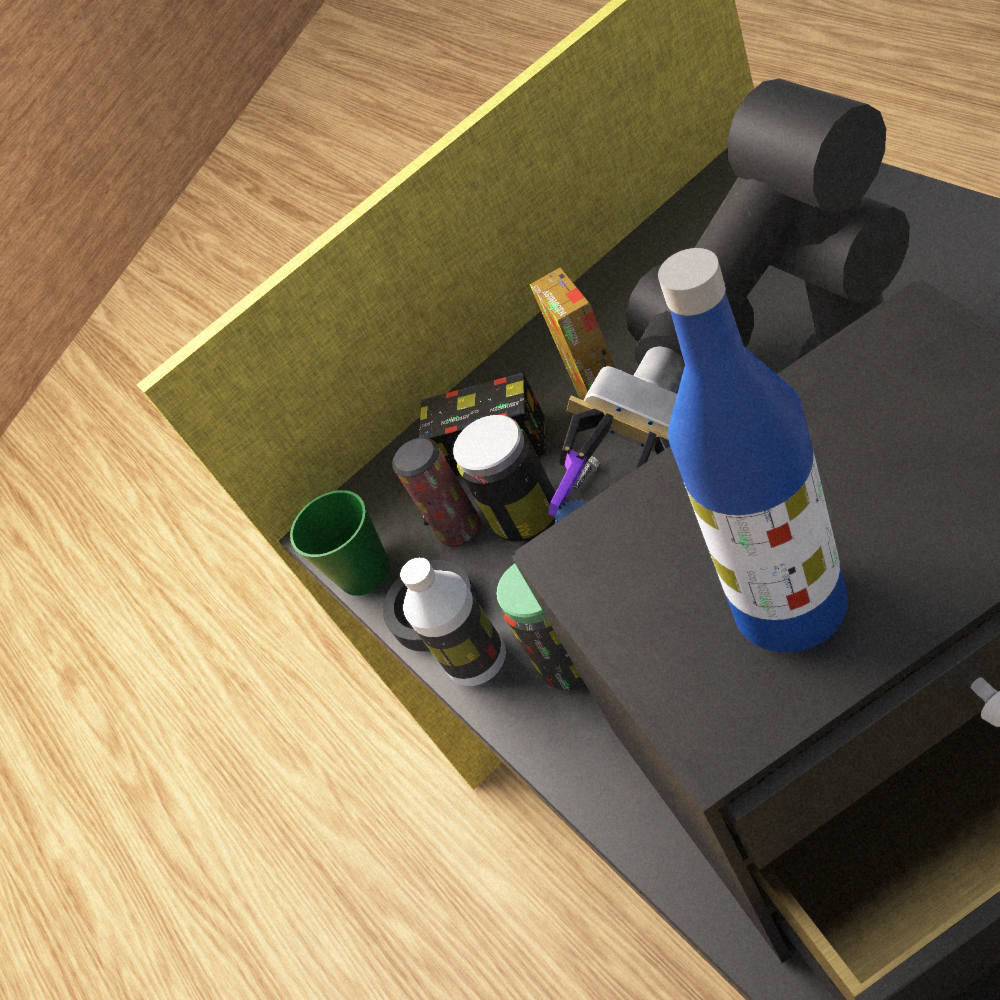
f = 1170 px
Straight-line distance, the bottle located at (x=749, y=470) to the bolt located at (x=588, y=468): 0.7 metres.
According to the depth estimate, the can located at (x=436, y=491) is 1.2 metres from the camera.
